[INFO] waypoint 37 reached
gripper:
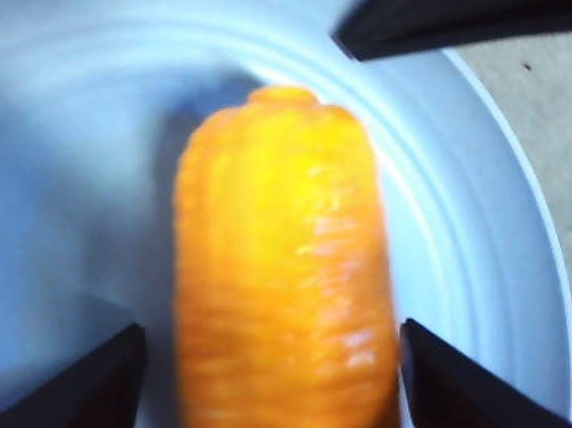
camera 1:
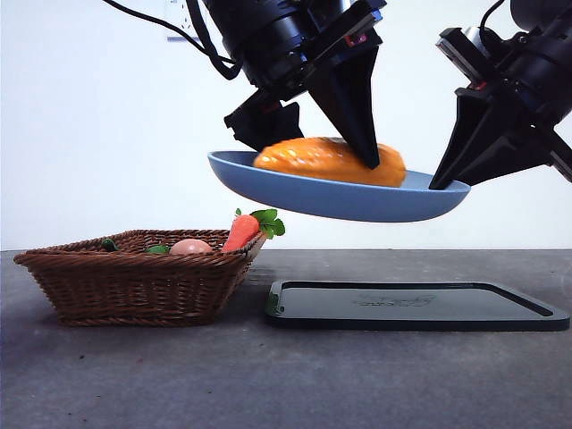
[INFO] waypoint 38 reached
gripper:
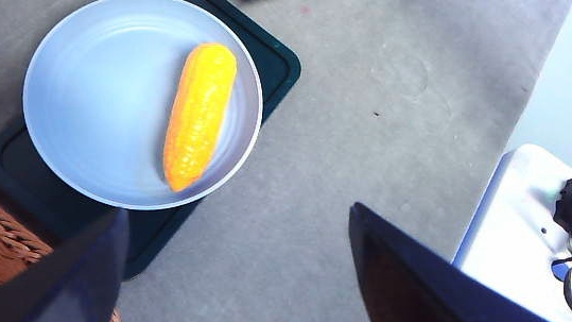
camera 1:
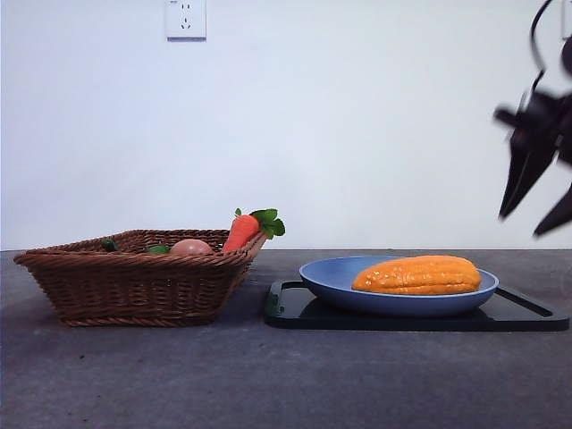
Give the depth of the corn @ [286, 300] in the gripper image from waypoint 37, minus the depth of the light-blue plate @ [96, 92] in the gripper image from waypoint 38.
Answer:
-0.341 meters
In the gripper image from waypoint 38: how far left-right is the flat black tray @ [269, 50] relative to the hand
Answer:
right 0.029 meters
